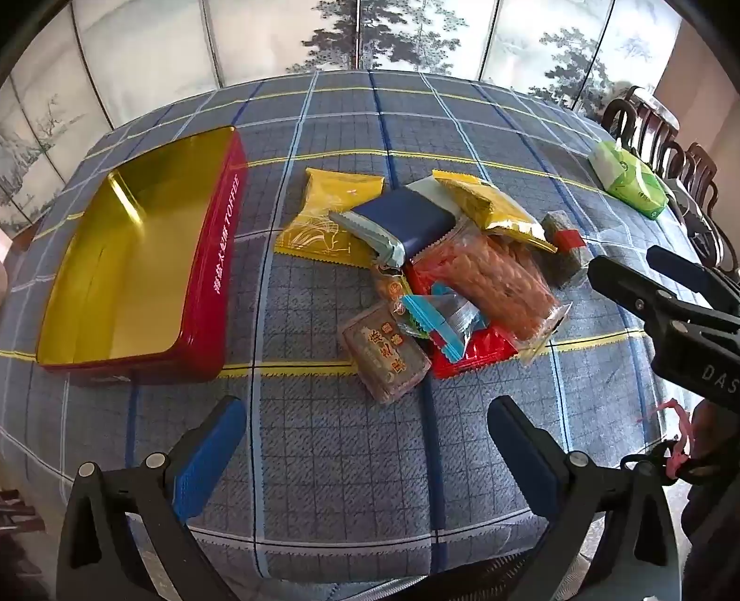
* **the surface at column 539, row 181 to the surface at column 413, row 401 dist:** 294 mm
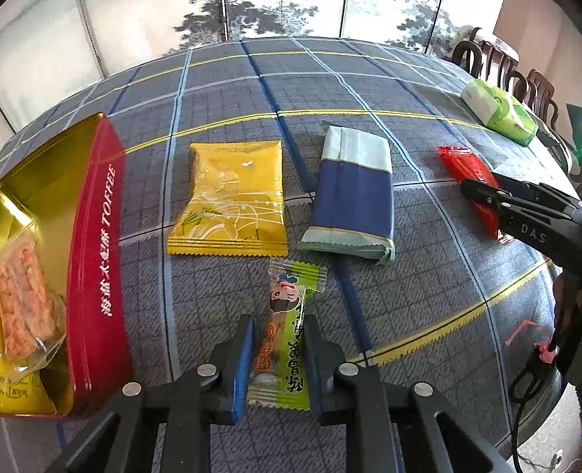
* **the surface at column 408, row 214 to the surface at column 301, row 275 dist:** 99 mm
